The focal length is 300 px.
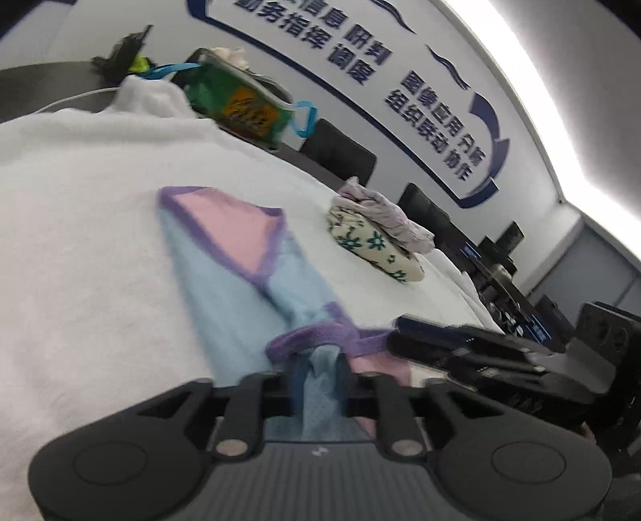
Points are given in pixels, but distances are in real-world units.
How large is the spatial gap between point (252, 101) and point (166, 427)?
28.84 inches

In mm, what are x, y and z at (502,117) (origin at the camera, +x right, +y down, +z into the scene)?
(2143, -2044, 2591)

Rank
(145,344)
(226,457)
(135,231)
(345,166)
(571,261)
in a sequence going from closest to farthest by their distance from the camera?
1. (226,457)
2. (145,344)
3. (135,231)
4. (345,166)
5. (571,261)

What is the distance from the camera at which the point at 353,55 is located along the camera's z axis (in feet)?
6.69

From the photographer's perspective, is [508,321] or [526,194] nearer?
[508,321]

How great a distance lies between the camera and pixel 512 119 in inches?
103.11

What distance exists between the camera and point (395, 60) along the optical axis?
2.11m

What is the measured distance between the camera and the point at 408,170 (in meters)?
2.84

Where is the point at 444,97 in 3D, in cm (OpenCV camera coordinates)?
(127.0, -197.8, 238.9)

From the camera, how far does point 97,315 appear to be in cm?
13.1

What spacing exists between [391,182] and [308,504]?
123.94 inches

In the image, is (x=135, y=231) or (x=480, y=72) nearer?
(x=135, y=231)

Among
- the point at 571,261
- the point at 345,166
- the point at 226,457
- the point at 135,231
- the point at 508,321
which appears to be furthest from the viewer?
the point at 571,261

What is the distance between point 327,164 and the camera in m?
1.72

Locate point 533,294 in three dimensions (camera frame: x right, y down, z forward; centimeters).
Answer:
(315.7, 5.5, 360.6)

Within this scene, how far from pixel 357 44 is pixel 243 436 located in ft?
9.69

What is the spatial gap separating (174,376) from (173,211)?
0.17 metres

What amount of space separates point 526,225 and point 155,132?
15.724 feet

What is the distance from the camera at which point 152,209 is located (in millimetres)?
242

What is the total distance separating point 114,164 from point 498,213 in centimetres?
421.9

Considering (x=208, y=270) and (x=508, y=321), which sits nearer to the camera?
(x=208, y=270)

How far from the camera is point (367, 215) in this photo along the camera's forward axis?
0.45 meters

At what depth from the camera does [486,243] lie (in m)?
3.22
